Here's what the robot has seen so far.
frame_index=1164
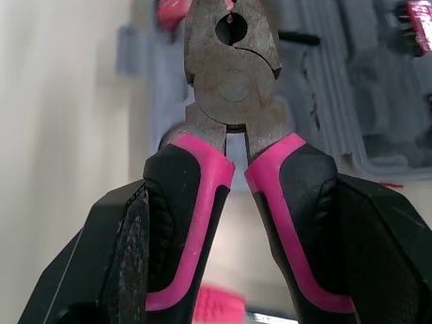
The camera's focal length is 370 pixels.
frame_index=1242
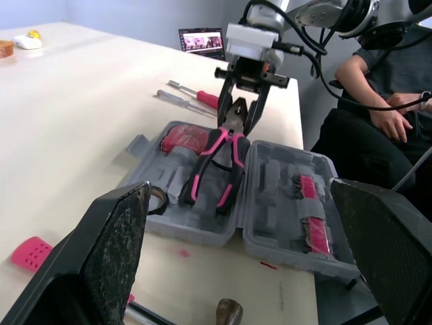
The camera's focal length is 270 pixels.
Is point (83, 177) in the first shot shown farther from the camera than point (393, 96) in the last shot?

no

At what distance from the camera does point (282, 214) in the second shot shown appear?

11.1 inches

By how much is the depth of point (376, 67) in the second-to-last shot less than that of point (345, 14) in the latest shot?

3.1 inches

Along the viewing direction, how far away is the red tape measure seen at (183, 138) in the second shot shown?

13.9 inches

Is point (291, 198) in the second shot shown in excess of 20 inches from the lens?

no

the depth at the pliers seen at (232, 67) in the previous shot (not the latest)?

4.0 inches

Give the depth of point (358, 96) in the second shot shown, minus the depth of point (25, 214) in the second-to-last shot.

29.9 inches

